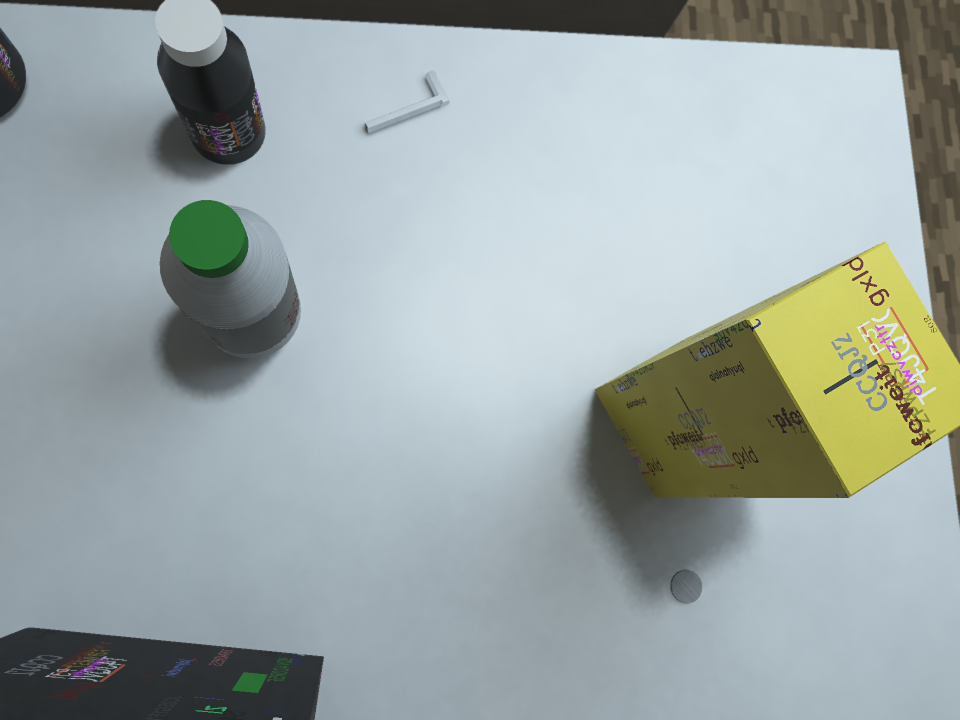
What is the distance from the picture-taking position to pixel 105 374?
0.450 m

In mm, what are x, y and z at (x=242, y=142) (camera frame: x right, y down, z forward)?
(-135, -124, 459)

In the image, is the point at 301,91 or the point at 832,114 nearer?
the point at 301,91

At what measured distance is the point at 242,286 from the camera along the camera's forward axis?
1.171 ft

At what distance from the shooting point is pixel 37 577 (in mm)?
428

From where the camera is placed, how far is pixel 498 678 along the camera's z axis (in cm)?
45.4

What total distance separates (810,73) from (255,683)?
508mm

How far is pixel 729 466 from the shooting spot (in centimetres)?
37.0

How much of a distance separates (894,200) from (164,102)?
474mm

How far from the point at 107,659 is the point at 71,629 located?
0.226 ft

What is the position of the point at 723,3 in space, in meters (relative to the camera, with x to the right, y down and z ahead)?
(0.433, -0.634, 1.434)

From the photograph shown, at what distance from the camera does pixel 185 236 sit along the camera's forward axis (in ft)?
1.088

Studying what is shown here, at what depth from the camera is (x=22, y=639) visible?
1.287ft

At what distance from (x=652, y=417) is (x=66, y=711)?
29.2 cm

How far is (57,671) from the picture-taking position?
0.341 m

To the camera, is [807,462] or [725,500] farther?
[725,500]

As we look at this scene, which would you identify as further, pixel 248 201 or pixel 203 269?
pixel 248 201
